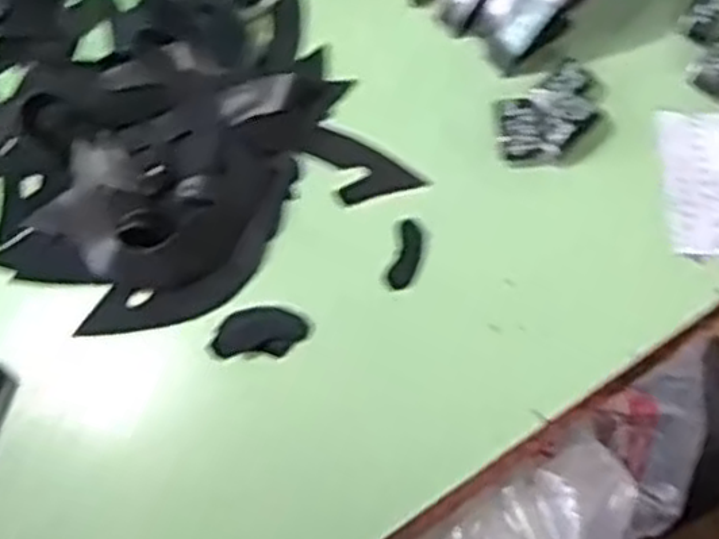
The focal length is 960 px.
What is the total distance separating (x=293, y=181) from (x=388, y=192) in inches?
3.70

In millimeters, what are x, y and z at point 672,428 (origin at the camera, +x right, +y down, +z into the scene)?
(330, 168, 999)

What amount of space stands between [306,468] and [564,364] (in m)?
0.249

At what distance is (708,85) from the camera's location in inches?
37.37

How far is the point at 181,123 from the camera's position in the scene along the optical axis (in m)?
0.976

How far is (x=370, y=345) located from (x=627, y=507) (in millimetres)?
278

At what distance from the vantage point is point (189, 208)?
923mm

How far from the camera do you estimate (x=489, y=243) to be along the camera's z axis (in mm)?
910

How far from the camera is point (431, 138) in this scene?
3.178ft

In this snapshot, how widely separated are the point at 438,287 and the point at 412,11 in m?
0.323

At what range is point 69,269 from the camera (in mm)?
917

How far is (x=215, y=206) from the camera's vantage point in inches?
36.58

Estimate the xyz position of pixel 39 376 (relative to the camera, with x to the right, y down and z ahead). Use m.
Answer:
(-0.287, 0.096, 0.881)

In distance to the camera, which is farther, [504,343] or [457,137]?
[457,137]

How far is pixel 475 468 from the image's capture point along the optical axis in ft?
2.781

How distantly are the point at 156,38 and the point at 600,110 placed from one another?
0.463m

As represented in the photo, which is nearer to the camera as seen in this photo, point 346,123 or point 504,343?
point 504,343

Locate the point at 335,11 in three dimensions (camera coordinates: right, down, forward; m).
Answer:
(-0.025, -0.277, 1.032)

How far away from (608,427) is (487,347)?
0.186 meters

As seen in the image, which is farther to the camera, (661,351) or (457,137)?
(457,137)

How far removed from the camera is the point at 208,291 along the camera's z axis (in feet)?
2.995
